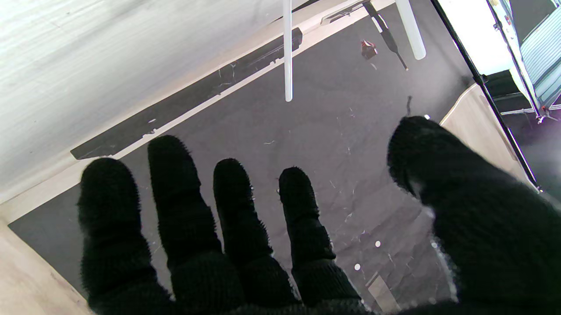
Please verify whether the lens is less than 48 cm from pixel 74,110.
yes
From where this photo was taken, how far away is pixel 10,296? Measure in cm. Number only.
44.1
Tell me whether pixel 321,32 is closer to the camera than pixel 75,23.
no
